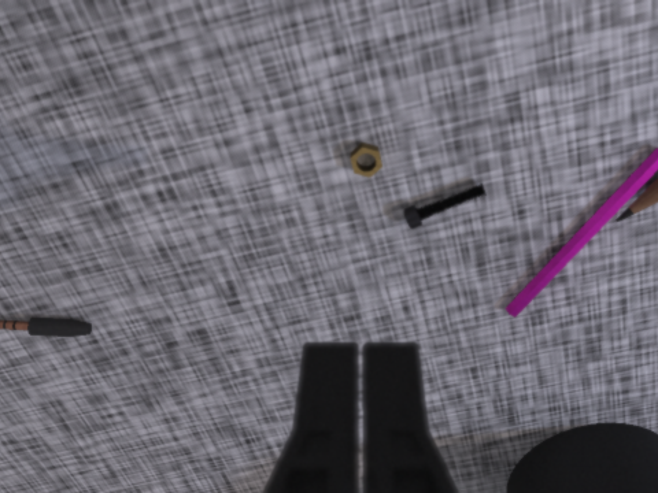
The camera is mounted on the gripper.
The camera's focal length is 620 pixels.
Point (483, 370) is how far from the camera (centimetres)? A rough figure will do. 25 cm.
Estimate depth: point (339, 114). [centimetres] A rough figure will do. 20 cm.
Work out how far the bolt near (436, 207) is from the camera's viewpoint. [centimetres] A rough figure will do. 21 cm.
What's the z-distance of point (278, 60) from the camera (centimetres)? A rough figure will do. 19 cm.
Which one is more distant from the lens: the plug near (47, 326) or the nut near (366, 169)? The plug.
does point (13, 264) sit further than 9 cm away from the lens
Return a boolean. True
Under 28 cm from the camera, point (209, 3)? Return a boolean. True
